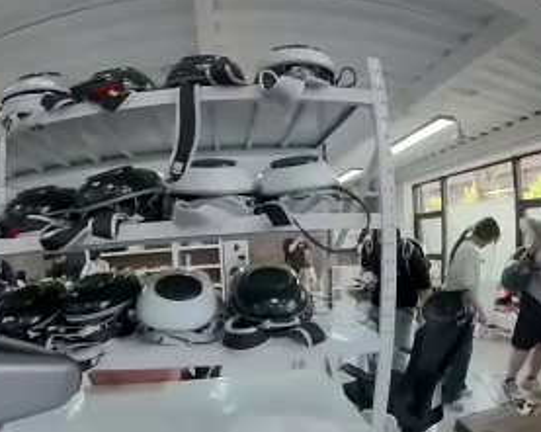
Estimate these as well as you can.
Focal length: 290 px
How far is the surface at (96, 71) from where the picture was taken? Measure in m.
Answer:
2.121
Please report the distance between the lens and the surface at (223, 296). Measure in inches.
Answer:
47.2
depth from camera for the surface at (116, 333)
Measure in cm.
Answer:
95.2
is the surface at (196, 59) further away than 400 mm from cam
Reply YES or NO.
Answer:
YES
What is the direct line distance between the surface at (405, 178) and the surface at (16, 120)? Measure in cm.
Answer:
576.4
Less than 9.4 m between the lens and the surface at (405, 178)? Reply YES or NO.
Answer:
YES
